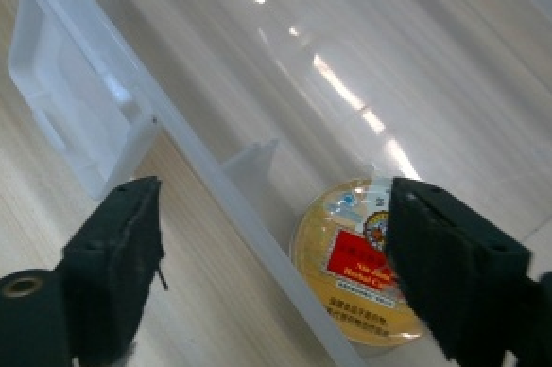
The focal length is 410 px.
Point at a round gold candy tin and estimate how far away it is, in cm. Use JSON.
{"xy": [339, 239], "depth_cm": 17.2}
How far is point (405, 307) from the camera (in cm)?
16.7
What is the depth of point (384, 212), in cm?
17.4
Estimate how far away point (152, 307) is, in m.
0.190
